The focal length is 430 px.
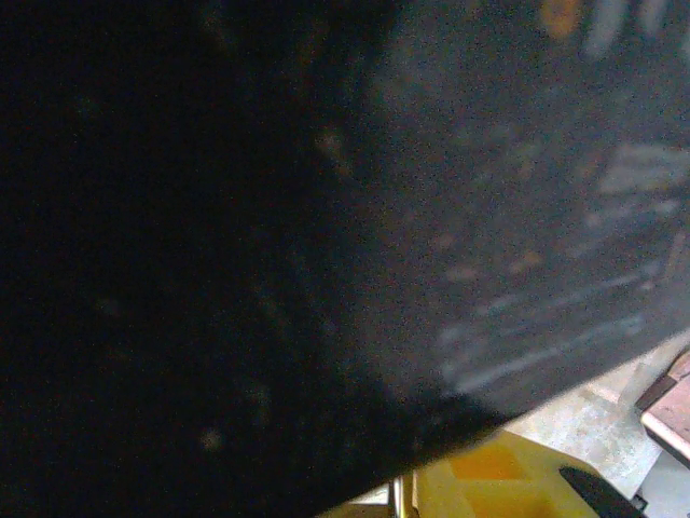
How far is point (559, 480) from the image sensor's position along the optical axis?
59mm

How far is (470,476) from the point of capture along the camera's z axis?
61mm

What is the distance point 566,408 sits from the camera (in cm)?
26.6

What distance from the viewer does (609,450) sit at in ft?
1.15

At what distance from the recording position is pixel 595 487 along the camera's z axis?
57mm

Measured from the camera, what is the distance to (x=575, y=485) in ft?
0.19

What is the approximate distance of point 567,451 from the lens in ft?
0.98

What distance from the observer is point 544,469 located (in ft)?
0.20

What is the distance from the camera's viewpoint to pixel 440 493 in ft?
0.18
